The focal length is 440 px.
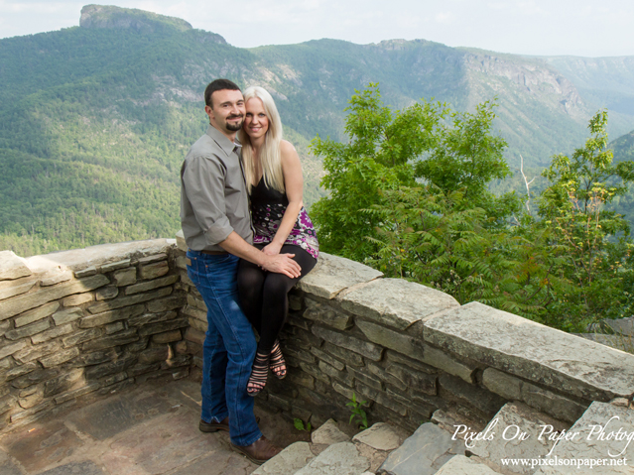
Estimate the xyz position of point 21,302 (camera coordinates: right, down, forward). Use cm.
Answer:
(-190, 42, 289)

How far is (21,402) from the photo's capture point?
9.91 feet

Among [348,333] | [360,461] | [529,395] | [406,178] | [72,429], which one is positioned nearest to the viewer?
[529,395]

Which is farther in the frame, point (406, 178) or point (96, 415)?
point (406, 178)

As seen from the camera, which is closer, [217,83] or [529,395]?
[529,395]

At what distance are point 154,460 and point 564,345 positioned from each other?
7.95 ft

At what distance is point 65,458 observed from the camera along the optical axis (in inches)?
109

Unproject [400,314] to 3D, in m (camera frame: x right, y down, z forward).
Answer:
(0.41, 0.38, 2.18)

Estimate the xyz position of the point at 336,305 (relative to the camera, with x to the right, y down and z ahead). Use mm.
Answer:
(114, 389, 2510)

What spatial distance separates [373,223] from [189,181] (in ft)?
33.3

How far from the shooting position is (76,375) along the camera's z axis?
10.7 ft

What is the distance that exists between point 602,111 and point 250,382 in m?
13.8

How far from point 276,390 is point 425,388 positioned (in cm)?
129

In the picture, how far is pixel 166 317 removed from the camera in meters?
3.60

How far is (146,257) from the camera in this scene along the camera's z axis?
3417 mm

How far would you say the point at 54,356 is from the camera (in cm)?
312

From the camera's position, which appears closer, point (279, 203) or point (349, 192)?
point (279, 203)

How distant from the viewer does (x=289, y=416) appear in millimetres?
3062

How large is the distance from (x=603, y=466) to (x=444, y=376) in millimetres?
825

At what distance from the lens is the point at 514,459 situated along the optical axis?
1.55 meters

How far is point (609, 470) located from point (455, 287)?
217 cm

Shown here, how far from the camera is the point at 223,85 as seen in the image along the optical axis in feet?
7.70

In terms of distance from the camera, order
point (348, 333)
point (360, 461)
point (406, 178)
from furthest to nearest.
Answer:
point (406, 178)
point (348, 333)
point (360, 461)
